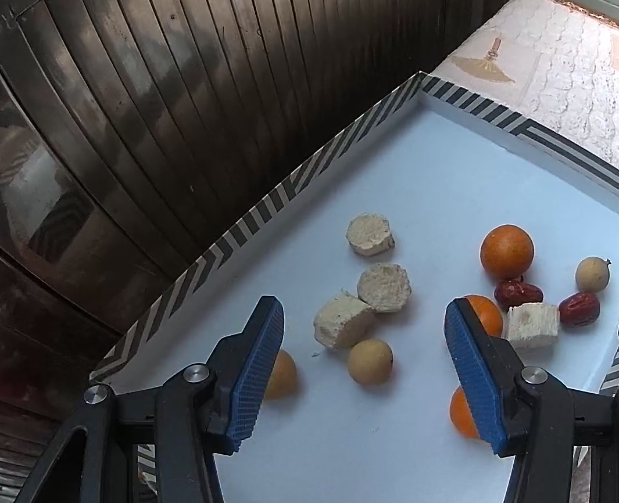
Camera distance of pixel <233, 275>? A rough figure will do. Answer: 23 centimetres.
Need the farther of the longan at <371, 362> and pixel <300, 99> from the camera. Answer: Pixel <300, 99>.
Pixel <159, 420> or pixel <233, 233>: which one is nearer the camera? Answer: Pixel <159, 420>.
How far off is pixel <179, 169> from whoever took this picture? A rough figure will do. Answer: 29 centimetres.
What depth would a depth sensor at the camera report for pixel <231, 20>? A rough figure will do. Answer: 24 centimetres.
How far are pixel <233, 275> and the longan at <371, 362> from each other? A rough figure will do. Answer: 11 centimetres.
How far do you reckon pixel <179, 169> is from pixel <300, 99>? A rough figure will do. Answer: 16 centimetres.
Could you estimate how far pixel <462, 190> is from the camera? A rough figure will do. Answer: 23 centimetres.
